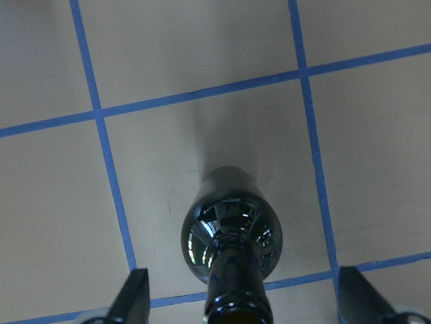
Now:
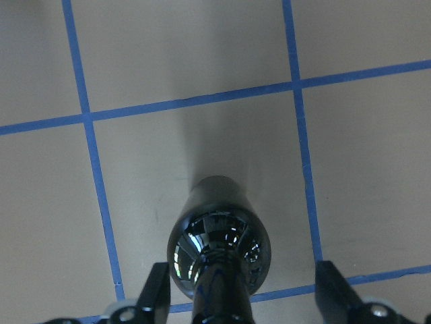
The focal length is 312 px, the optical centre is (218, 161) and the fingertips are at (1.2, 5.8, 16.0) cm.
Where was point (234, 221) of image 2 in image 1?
[245, 207]
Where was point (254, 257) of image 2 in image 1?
[266, 242]
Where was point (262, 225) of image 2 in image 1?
[273, 211]
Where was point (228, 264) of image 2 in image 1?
[241, 249]
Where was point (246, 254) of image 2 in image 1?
[258, 238]
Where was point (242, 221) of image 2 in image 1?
[253, 207]
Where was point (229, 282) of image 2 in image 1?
[241, 266]
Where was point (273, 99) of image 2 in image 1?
[281, 88]
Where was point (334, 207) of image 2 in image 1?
[345, 194]
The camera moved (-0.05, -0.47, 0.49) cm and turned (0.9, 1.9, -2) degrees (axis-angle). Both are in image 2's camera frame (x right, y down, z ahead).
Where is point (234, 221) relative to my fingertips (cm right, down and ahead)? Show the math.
Same point in image 1: (245, 207)
Lens distortion: small
With the camera's turn undone = (245, 207) rotated by (-0.9, -1.9, 2) degrees = (233, 213)
Disparity in y = 213 - 221 = -8 px, too small to triangulate
Depth by eye ≈ 20.4 cm
Right of the camera = (x - centre x) × depth / focal length = (234 - 218) × 20.4 / 312 = 1.0 cm
Down from the camera = (y - centre y) × depth / focal length = (221 - 161) × 20.4 / 312 = 3.9 cm
From the fingertips = (right, down, depth) - fingertips = (1.0, 3.9, 20.4) - (1.2, 5.8, 16.0) = (-0.2, -1.9, 4.4) cm
Between the fingers? no
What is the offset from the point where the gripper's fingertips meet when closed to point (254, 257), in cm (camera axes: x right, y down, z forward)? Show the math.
Same point in image 1: (266, 242)
Lens distortion: small
With the camera's turn undone = (266, 242) rotated by (-0.9, -1.9, 2) degrees = (253, 248)
Disparity in y = 248 - 257 = -9 px, too small to triangulate
Depth by eye ≈ 20.3 cm
Right of the camera = (x - centre x) × depth / focal length = (254 - 218) × 20.3 / 312 = 2.3 cm
Down from the camera = (y - centre y) × depth / focal length = (257 - 161) × 20.3 / 312 = 6.2 cm
From the fingertips = (right, down, depth) - fingertips = (2.3, 6.2, 20.3) - (1.2, 5.8, 16.0) = (1.1, 0.4, 4.3) cm
Between the fingers? no
